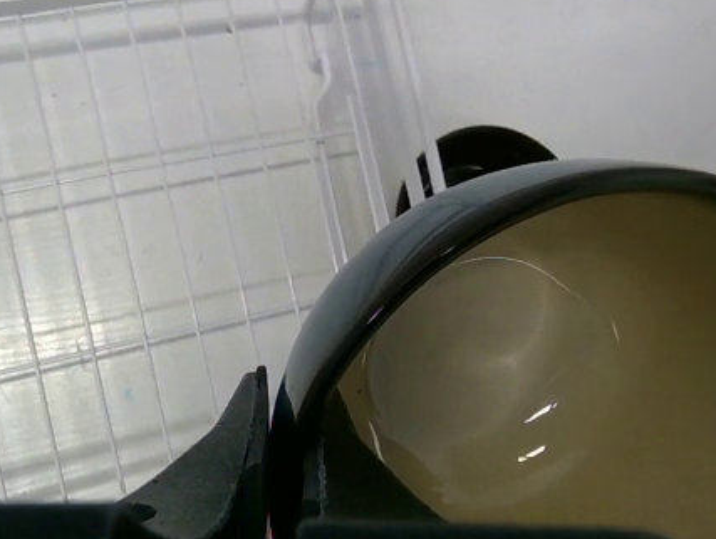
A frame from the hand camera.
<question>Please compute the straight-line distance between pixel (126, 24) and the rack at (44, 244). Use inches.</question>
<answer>5.4in</answer>
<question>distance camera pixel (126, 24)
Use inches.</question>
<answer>15.1in</answer>
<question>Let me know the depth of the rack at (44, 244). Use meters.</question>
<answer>0.355m</answer>
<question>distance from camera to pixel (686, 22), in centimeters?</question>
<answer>49.3cm</answer>
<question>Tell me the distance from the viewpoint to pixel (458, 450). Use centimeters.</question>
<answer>17.6cm</answer>
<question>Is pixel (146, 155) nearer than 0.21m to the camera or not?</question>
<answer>no</answer>
